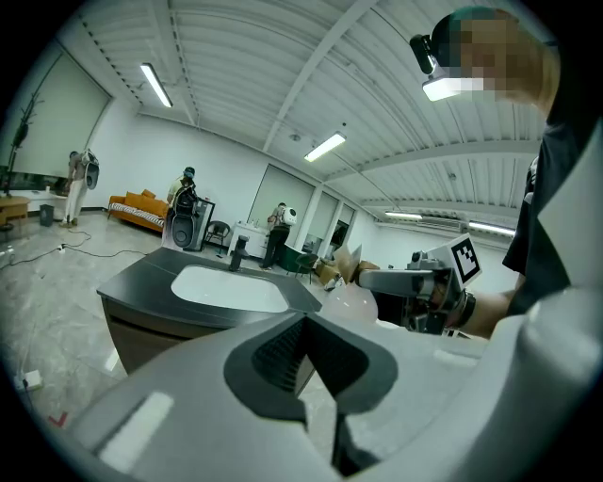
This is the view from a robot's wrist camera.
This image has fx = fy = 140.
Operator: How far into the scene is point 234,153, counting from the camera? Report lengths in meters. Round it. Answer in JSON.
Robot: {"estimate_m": 3.01}
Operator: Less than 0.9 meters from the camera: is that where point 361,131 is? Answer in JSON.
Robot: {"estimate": false}
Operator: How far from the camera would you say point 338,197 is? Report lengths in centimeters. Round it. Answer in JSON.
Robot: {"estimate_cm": 451}
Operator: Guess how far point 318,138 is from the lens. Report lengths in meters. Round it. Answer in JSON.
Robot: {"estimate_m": 2.34}
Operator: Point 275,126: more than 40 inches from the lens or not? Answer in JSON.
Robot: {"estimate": true}
